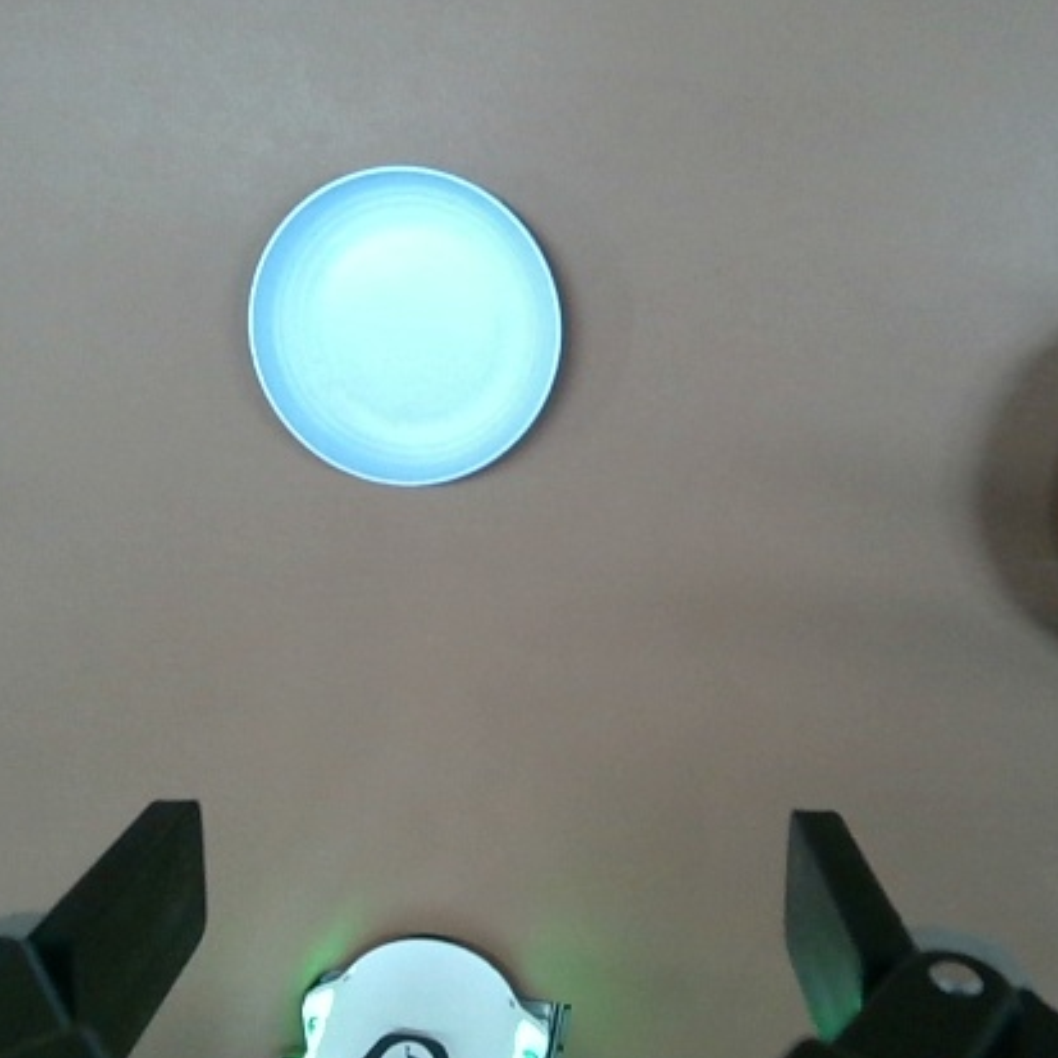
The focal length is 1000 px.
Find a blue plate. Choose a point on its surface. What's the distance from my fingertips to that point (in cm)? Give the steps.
Where the fingertips would meet: at (496, 867), depth ~ 16.4 cm
Blue plate: at (406, 313), depth ~ 64.0 cm
Forward = object depth - fingertip depth = 64.0 - 16.4 = 47.6 cm
Right of the fingertips ~ -8.8 cm
Down from the fingertips ~ -17.7 cm
Distance = sqrt(forward**2 + right**2 + down**2) = sqrt(47.6**2 + (-8.8)**2 + (-17.7)**2) = 51.5 cm
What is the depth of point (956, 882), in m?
0.714
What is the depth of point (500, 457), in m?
0.663
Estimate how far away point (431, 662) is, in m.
0.698
